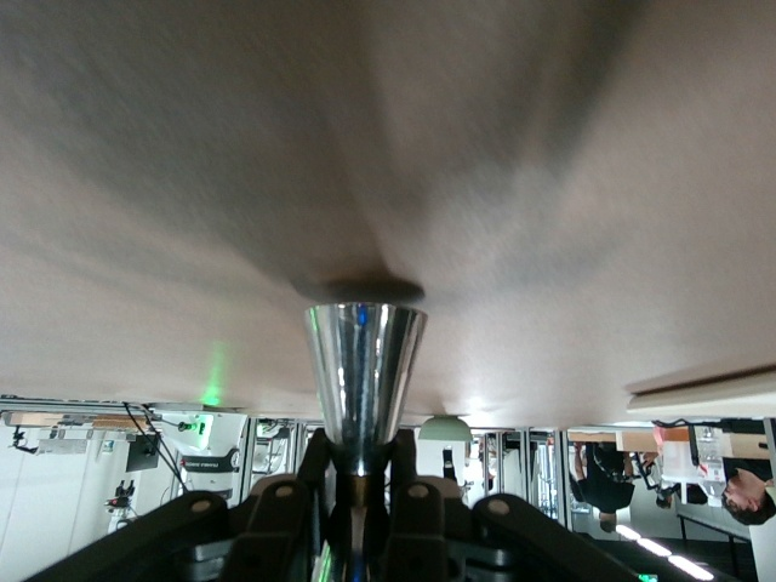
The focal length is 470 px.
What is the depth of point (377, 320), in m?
0.13
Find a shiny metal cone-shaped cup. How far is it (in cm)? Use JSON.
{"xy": [361, 342], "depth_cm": 13.1}
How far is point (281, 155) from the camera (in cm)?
7.7
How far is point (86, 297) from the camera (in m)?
0.17
